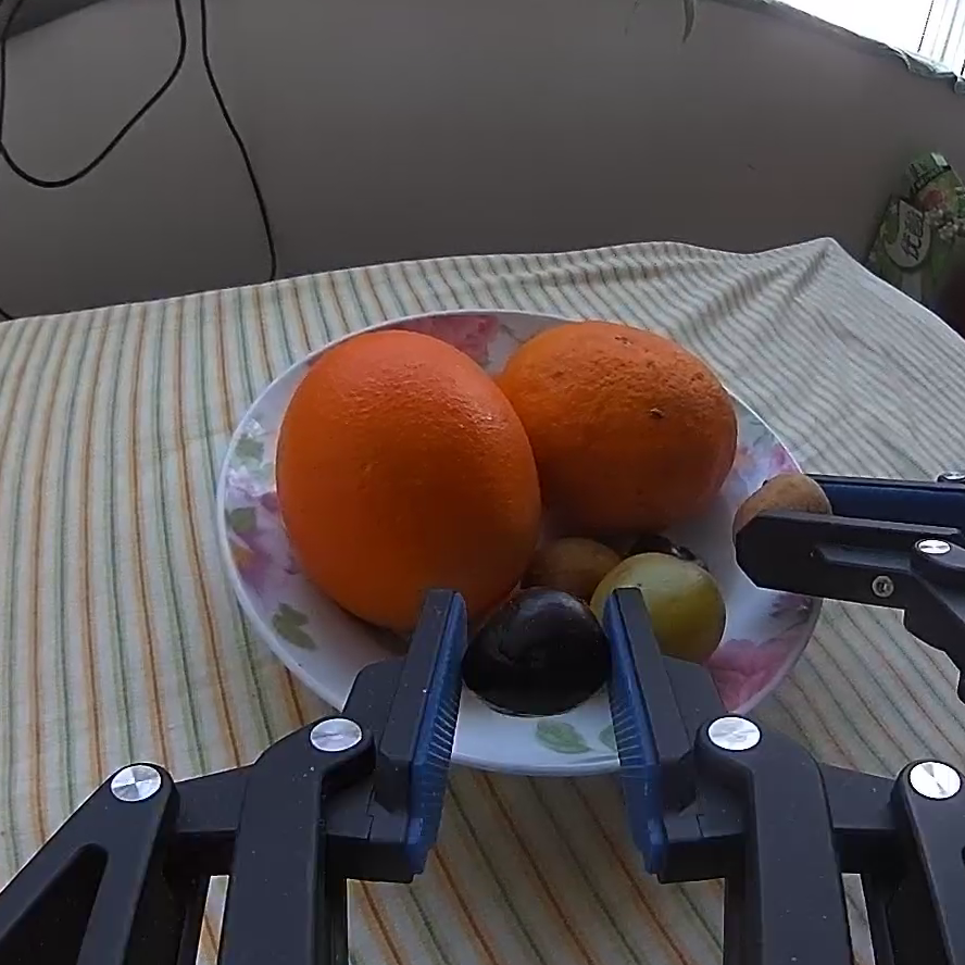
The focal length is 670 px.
Who is nearer to the camera, the dark avocado-like fruit near (538, 658) or the flowered plate near (321, 643)? the dark avocado-like fruit
Does the dark avocado-like fruit near (538, 658) measure wider than 2 inches across? Write 1 for yes and 0 for no. 0
